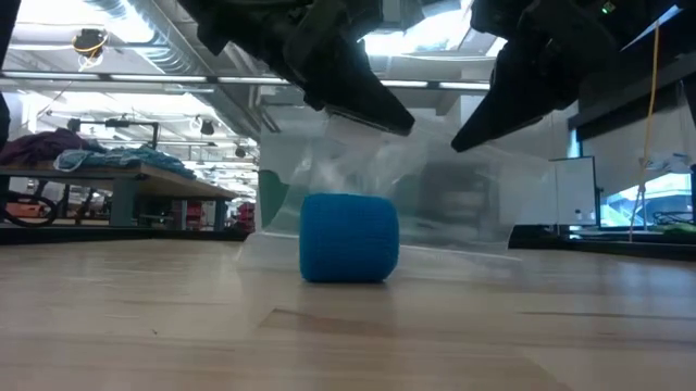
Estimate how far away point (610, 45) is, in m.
0.193
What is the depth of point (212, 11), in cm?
32.5
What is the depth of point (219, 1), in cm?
31.9
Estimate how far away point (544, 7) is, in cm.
20.3
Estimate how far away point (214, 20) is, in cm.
32.7
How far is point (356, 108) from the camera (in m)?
0.298
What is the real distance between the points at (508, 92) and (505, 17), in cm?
6.1
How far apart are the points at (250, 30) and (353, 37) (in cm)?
9.7
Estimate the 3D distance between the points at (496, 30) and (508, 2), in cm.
4.0
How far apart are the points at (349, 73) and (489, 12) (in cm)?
12.3
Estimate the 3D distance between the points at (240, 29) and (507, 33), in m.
0.234
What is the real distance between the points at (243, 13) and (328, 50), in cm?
10.4
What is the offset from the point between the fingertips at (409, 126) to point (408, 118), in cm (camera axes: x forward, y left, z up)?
-1.6, 0.4, 0.3
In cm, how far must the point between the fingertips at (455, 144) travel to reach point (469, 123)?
2.4
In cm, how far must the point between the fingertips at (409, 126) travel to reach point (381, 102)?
3.8
